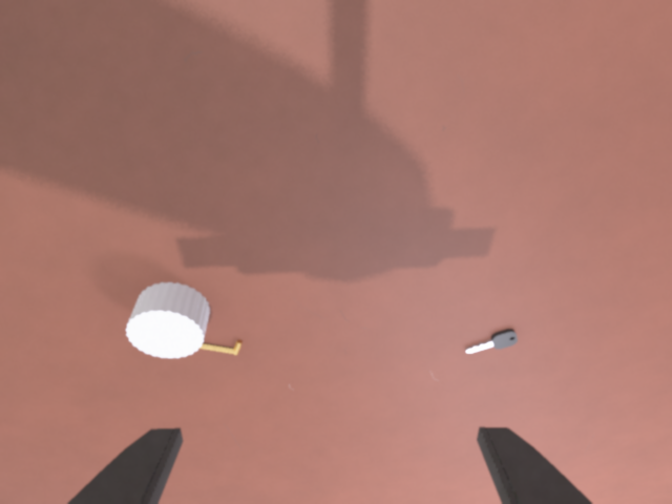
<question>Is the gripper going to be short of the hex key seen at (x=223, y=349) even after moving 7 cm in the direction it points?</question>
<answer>Yes.</answer>
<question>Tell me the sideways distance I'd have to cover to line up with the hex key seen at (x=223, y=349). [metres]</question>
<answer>Around 0.077 m to the left.</answer>
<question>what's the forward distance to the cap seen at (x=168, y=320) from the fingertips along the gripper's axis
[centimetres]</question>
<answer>9.5 cm from the fingertips.</answer>
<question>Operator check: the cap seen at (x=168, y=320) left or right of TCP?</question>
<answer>Left!</answer>
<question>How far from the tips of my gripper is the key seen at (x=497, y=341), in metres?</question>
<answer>About 0.205 m from the key seen at (x=497, y=341).</answer>
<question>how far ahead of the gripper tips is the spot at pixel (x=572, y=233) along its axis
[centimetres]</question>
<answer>12.5 cm ahead.</answer>
